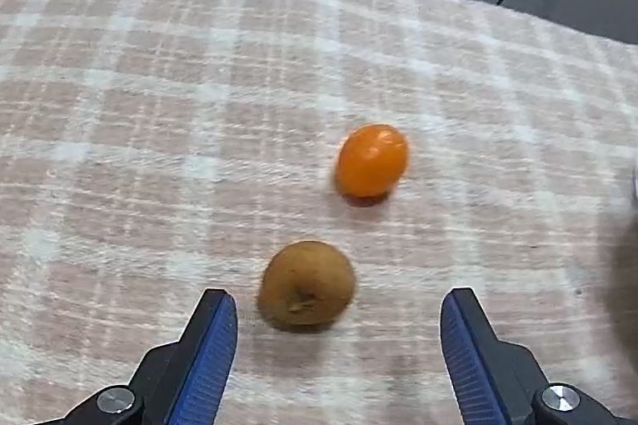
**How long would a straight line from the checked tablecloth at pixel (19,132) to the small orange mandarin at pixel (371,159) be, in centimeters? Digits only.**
13.1

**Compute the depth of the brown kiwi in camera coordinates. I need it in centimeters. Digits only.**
14.1

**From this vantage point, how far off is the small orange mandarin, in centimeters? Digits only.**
18.0

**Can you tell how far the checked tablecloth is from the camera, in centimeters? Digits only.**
16.3

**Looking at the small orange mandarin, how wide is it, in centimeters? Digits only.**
2.5

